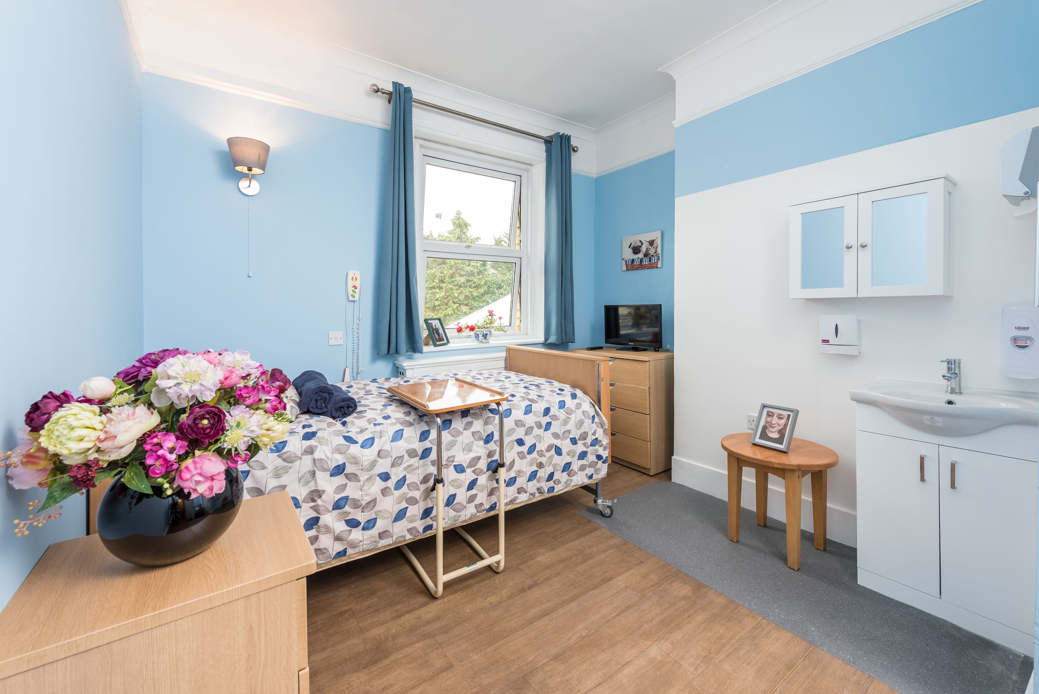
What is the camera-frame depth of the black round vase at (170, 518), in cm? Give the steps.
Edge pixels: (96, 521), (238, 512)
Actual span across the view ≈ 26.4 cm
Span in pixels = √((238 − 96)² + (521 − 512)²) = 142 px
Focal length ≈ 450 px
Distance = focal length × actual span ÷ span in pixels = 450 × 26.4 ÷ 142 = 83.7 cm
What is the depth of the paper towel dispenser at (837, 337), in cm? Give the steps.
Edge pixels: (819, 335), (860, 335)
Actual span across the view ≈ 20.3 cm
Span in pixels = 860 − 819 = 41 px
Distance = focal length × actual span ÷ span in pixels = 450 × 20.3 ÷ 41 = 222.8 cm
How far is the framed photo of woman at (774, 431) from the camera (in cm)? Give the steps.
Edge pixels: (780, 406), (770, 448)
Actual span across the view ≈ 21.5 cm
Span in pixels = √((780 − 770)² + (448 − 406)²) = 43 px
Distance = focal length × actual span ÷ span in pixels = 450 × 21.5 ÷ 43 = 225.0 cm
